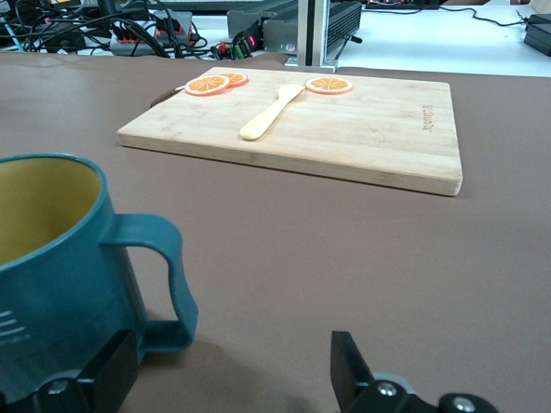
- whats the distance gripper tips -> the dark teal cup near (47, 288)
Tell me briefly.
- Close to 8.4cm.
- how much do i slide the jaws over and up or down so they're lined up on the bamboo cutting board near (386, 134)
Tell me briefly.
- 13.6cm right and 12.6cm up, then it's aligned.
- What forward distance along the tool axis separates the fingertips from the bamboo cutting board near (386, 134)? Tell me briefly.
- Around 19.4cm to go.
